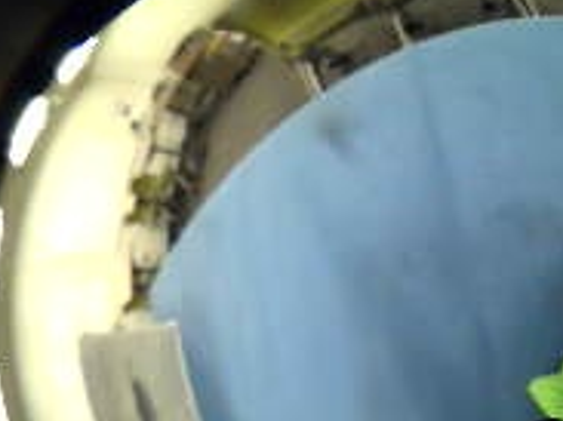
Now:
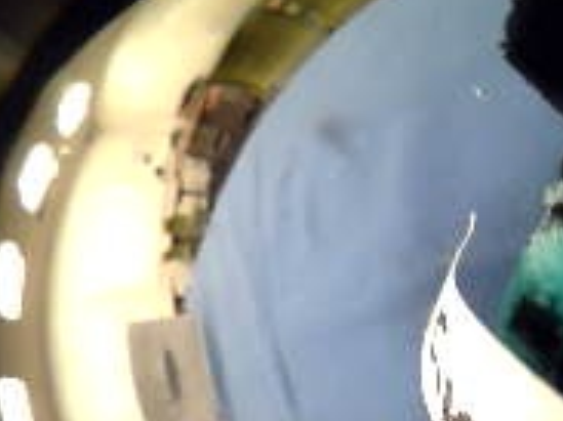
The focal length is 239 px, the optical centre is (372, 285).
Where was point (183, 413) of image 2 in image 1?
out of view
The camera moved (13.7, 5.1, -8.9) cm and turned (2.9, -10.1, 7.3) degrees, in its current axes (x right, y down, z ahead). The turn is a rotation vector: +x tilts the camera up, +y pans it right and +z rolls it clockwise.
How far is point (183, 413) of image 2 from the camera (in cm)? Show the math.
In image 1: out of view, so can't triangulate
Depth ≈ 32.2 cm
